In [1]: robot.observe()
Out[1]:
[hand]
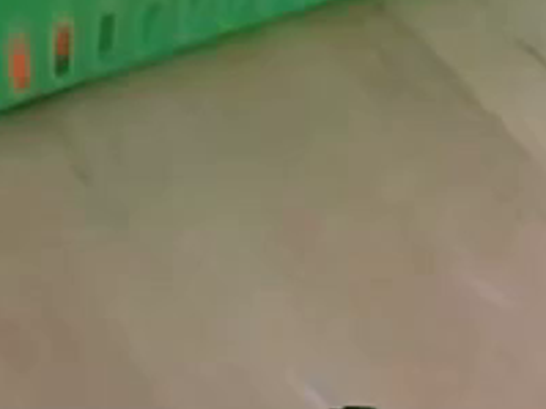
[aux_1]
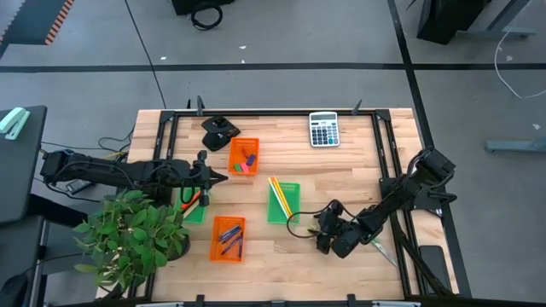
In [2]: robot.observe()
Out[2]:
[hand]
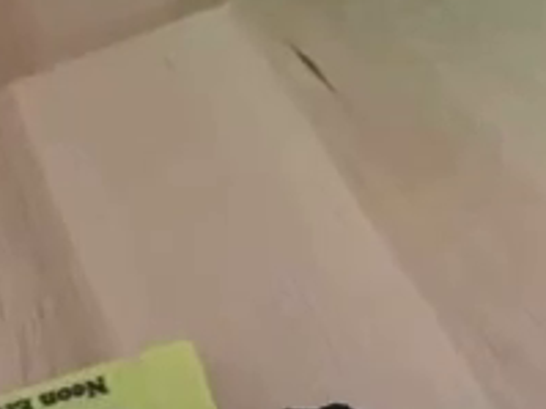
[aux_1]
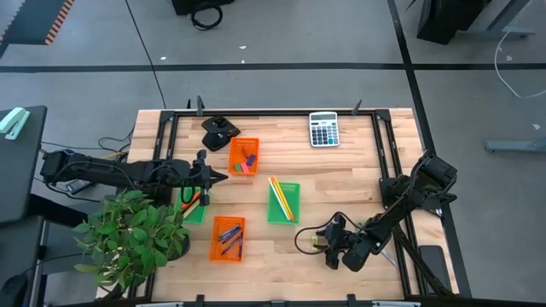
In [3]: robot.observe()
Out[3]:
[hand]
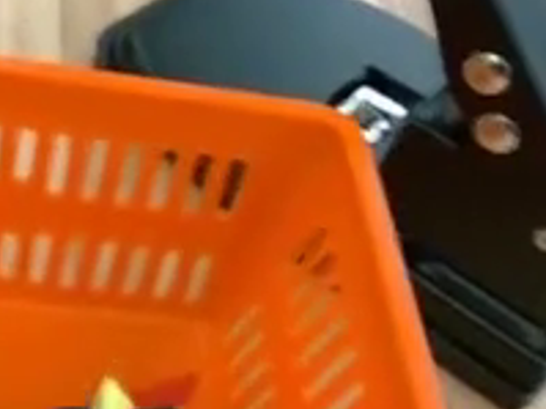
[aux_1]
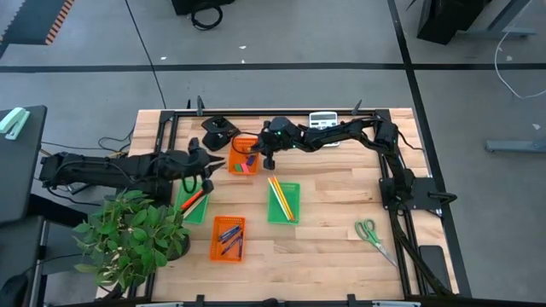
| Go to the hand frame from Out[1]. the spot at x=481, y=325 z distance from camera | 135 millimeters |
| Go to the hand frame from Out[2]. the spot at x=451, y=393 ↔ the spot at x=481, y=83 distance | 52 millimeters |
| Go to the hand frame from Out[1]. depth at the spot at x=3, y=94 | 134 millimeters |
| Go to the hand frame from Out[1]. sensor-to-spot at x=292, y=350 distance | 127 millimeters |
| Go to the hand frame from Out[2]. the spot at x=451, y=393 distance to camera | 120 millimeters |
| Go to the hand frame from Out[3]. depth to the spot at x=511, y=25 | 188 millimeters |
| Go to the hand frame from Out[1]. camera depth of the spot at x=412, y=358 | 130 millimeters |
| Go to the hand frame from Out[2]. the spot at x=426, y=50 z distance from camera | 152 millimeters |
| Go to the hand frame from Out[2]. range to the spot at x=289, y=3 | 158 millimeters |
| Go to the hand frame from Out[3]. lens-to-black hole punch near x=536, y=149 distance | 195 millimeters |
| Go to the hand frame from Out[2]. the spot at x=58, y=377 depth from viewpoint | 118 millimeters |
